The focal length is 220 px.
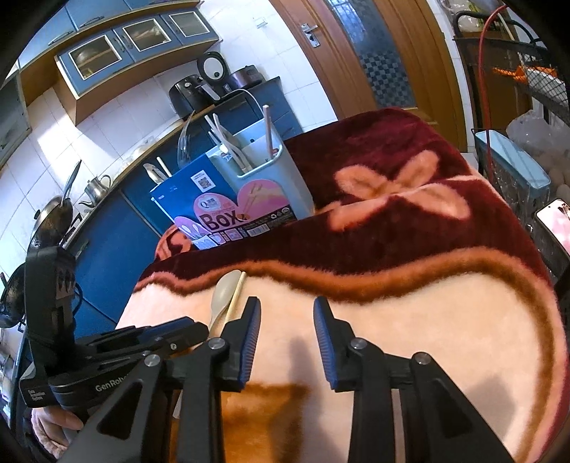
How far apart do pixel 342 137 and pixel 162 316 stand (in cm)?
41.4

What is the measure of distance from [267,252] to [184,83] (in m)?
1.266

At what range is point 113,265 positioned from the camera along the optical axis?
1.955ft

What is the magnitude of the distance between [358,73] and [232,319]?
1427 mm

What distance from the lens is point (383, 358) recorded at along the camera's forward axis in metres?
0.068

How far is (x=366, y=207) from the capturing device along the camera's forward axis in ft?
0.669

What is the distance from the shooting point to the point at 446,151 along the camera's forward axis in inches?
7.96

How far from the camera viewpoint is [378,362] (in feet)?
0.218

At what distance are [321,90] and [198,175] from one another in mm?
1392

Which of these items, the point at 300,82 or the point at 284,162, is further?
the point at 300,82

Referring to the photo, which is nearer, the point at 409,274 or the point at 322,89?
the point at 409,274

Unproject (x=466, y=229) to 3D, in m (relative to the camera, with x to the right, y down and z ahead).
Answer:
(0.145, -0.015, 0.131)

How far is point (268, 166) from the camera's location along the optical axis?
20.8cm

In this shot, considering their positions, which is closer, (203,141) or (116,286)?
(116,286)

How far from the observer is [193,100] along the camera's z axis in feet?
3.117

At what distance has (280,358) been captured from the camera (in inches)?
5.66

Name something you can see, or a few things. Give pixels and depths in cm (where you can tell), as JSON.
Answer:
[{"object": "box", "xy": [242, 192], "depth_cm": 22.2}, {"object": "spoon", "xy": [223, 291], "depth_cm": 21.7}, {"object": "wooden door", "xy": [385, 53]}]

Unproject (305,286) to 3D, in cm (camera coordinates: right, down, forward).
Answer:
(1.7, 3.3, 17.8)
